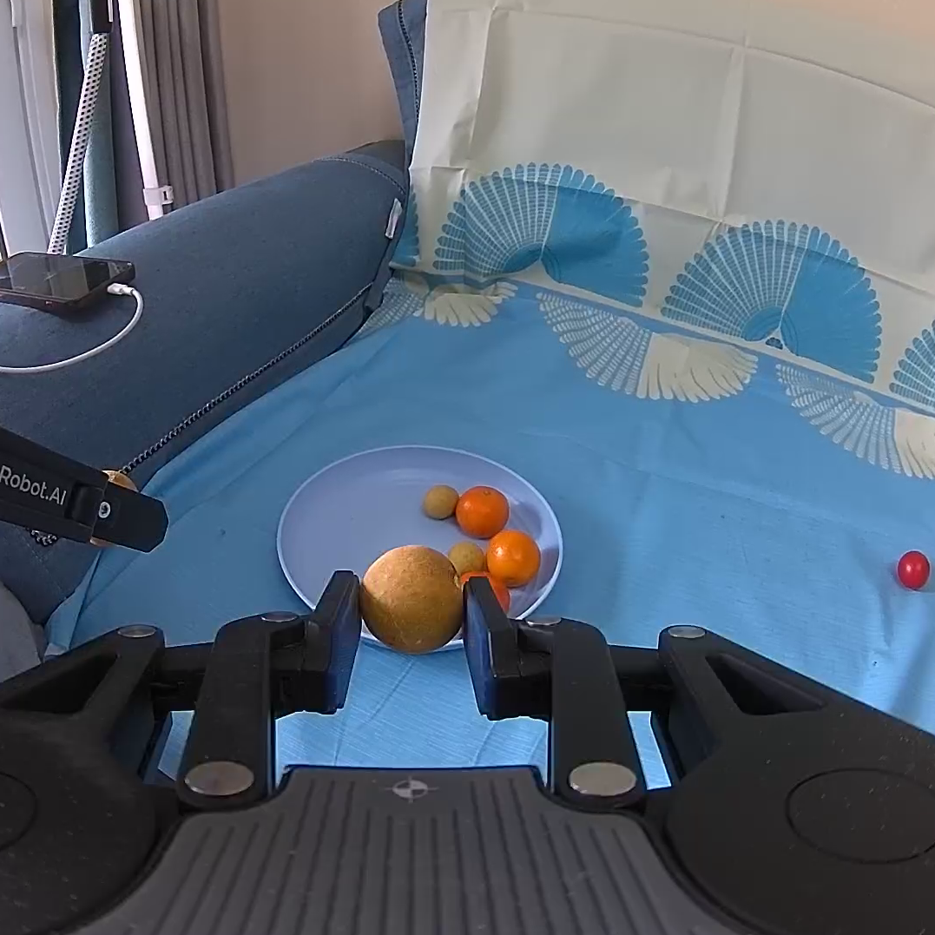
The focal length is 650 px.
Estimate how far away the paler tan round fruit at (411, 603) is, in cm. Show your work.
Real size ~ 2.2 cm
Edge pixels: (411, 545), (411, 653)
Size in pixels = 653 - 545 = 108 px
Depth = focal length * real size / size in pixels = 650 * 2.2 / 108 = 13.2 cm
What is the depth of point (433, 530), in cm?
46.2
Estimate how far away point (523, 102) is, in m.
0.673
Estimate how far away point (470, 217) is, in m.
0.729
